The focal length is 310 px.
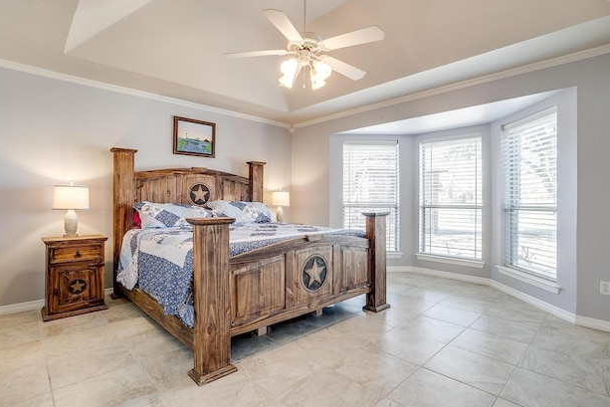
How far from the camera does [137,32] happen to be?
3.15 metres

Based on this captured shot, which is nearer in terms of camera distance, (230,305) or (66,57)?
(230,305)

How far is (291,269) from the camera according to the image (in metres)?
2.57

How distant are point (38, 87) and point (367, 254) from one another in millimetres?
3928

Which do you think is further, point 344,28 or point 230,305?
point 344,28

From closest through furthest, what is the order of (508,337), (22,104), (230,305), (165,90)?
(230,305), (508,337), (22,104), (165,90)

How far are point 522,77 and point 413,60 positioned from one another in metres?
1.12

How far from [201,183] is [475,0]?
3.73 metres

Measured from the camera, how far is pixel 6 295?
3167mm

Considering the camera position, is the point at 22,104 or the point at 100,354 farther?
the point at 22,104

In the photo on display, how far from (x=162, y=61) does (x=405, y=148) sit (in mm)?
3641

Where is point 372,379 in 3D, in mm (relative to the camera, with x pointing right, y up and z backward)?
(435, -1129, -1985)

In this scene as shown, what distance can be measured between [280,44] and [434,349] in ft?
12.6

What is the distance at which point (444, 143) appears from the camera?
4.74 metres

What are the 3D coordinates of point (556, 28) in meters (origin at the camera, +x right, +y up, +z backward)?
(2.02, 1.40, -2.48)

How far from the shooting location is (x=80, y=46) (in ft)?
9.84

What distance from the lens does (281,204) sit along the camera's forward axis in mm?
5088

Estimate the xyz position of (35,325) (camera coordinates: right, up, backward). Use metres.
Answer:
(-2.47, -1.12, -2.85)

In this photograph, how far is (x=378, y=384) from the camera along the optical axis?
193cm

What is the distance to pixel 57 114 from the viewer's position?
3414 millimetres

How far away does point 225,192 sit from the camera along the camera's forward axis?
472cm

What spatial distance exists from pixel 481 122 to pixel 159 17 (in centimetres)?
412

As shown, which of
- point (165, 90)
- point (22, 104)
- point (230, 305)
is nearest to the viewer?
point (230, 305)
